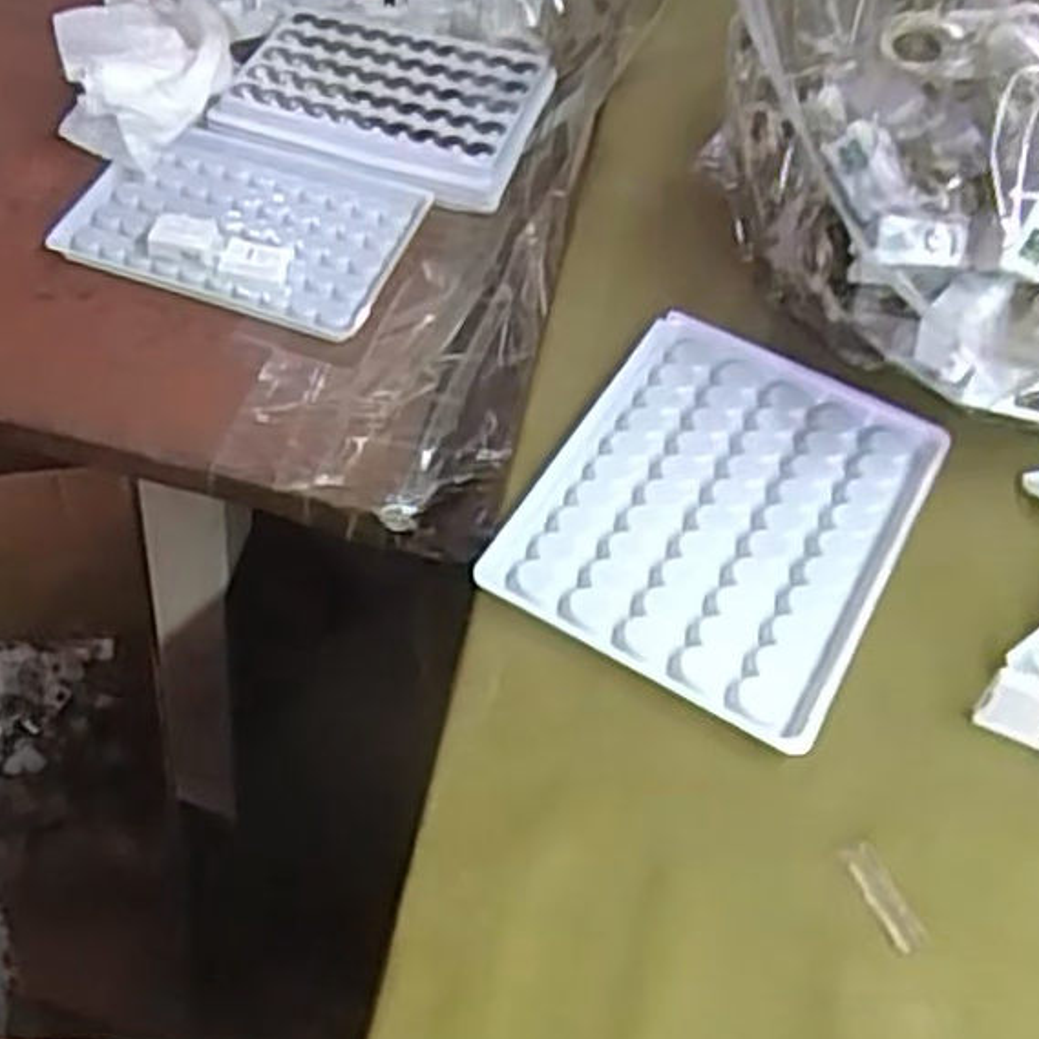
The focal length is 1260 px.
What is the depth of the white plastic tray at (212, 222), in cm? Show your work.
Edge pixels: (96, 179), (393, 272)
Real size ≈ 12.3 cm
Apparent size = √((393 − 96)² + (272 − 179)²) = 311 px
Depth = focal length × real size ÷ apparent size = 1260 × 12.3 ÷ 311 = 49.8 cm
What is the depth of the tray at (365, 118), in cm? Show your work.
Edge pixels: (254, 50), (528, 145)
Real size ≈ 12.5 cm
Apparent size = √((528 − 254)² + (145 − 50)²) = 290 px
Depth = focal length × real size ÷ apparent size = 1260 × 12.5 ÷ 290 = 54.3 cm
